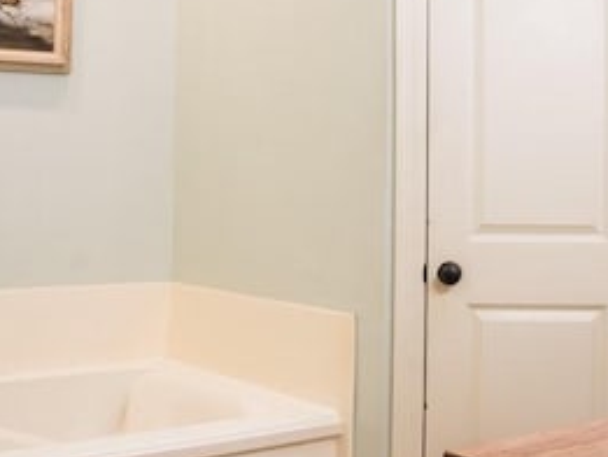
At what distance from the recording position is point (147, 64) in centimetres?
360

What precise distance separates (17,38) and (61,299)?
894 millimetres

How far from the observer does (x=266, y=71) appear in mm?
3187

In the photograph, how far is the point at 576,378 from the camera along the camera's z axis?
2.82 metres

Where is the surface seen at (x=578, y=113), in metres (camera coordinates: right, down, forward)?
(0.75, -0.32, 2.78)

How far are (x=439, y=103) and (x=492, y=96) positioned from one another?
15 cm

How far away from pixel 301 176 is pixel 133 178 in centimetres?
80

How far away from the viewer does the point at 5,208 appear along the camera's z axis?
131 inches

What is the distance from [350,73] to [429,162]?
35 centimetres

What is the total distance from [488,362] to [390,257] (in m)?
0.39

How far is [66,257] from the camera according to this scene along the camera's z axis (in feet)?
11.4

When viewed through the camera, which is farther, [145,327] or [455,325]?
[145,327]

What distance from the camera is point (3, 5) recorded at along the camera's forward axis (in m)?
3.23

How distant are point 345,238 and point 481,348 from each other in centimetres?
48

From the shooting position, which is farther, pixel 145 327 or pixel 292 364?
pixel 145 327

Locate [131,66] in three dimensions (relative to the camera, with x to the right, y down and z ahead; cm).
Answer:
(-62, -58, 356)

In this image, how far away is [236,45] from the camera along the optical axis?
3322 millimetres

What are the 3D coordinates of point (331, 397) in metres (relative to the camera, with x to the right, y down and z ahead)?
(0.08, 0.48, 2.96)

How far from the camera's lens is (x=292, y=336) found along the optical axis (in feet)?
10.1

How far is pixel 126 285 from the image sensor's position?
359 centimetres
